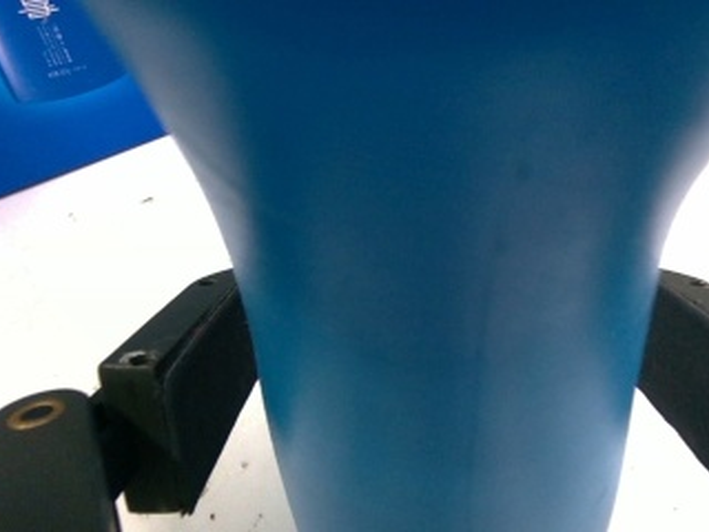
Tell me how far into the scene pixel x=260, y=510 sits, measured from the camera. The camera is separated from pixel x=260, y=510 by 14.3 cm.
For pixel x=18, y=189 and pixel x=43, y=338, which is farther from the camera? Depth comparison of pixel x=18, y=189 and pixel x=43, y=338: the farther is pixel x=18, y=189.
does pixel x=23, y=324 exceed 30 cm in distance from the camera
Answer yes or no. No
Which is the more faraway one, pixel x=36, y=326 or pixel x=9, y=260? From the camera's viewpoint, the farther of pixel x=36, y=326 and pixel x=9, y=260 is pixel x=9, y=260.
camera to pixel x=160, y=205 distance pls Pixel x=160, y=205 appears at a camera distance of 28.9 cm.
